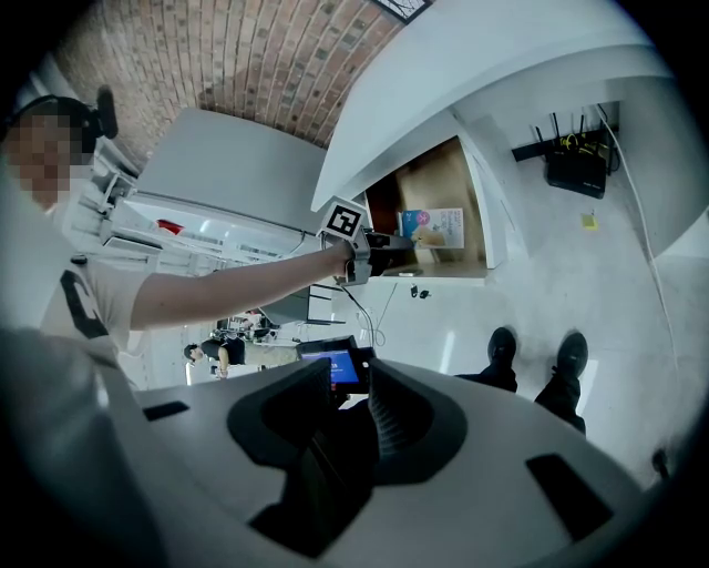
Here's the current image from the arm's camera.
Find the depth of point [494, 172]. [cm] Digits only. 25.7
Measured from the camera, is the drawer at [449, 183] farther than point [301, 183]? No.
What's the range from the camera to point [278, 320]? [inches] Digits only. 52.6
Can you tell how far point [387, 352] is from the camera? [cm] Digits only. 117.1
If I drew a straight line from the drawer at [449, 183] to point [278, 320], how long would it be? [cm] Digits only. 142.1
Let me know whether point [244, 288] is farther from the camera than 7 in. Yes.
